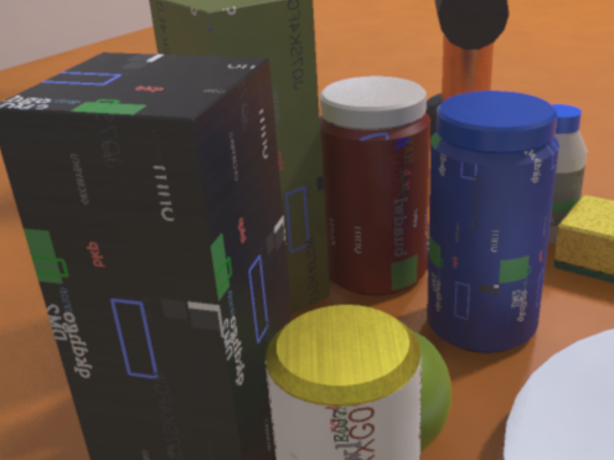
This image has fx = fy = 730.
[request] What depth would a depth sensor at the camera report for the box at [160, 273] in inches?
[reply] 10.8
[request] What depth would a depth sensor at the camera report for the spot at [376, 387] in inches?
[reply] 8.9
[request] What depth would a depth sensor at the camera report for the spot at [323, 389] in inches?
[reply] 8.9
